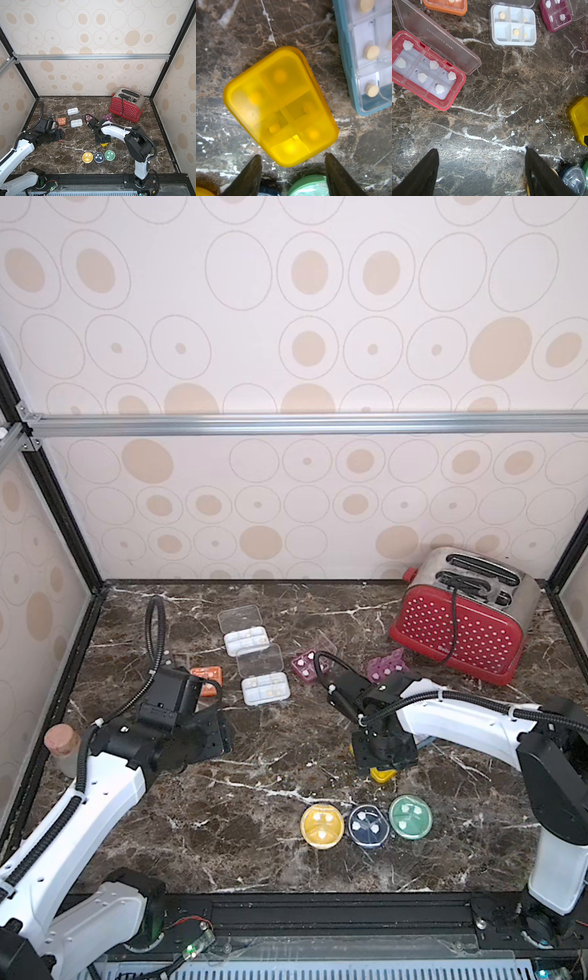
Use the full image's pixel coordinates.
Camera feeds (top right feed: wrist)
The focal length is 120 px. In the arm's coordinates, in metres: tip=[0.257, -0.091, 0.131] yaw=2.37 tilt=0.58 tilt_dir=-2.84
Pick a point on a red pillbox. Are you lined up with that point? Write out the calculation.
Red pillbox: at (420, 70)
Where the gripper would land: (460, 121)
Error right in the image ≈ -0.063 m
Error up in the image ≈ 0.078 m
Image right, in the arm's axes = (cos(yaw), sin(yaw)) = (cos(2.37), sin(2.37)) = (-0.717, 0.697)
Image up, in the arm's axes = (-sin(yaw), cos(yaw)) = (-0.697, -0.717)
Move = error right * image right + error up * image up = -0.063 * (-0.717, 0.697) + 0.078 * (-0.697, -0.717) = (-0.009, -0.100) m
Goal = tip + move = (0.257, -0.091) + (-0.009, -0.100) = (0.248, -0.191) m
Length of the move = sqrt((-0.009)^2 + (-0.100)^2) = 0.100 m
Lined up (within 0.02 m)? 0.100 >= 0.02, so no
